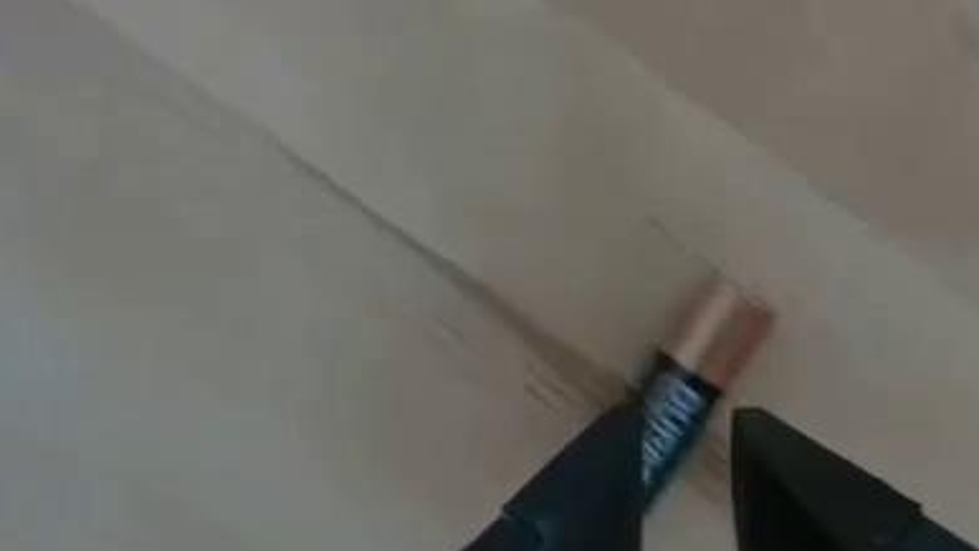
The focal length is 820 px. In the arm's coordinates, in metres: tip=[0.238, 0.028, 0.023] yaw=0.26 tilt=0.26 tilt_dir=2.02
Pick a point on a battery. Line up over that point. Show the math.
Battery: at (699, 370)
Going straight down, the gripper lands at: (684, 391)
Offset right in the image ≈ 0.003 m
Offset up in the image ≈ 0.003 m
Image right, in the arm's axes = (cos(yaw), sin(yaw)) = (cos(0.26), sin(0.26)) = (0.966, 0.257)
Image up, in the arm's axes = (-sin(yaw), cos(yaw)) = (-0.257, 0.966)
Move = offset right * image right + offset up * image up = 0.003 * (0.966, 0.257) + 0.003 * (-0.257, 0.966) = (0.002, 0.004) m
Target = tip + move = (0.238, 0.028) + (0.002, 0.004) = (0.240, 0.032) m
Length of the move = sqrt(0.002^2 + 0.004^2) = 0.004 m
Lined up before the move (within 0.02 m)? 0.004 < 0.02, so yes
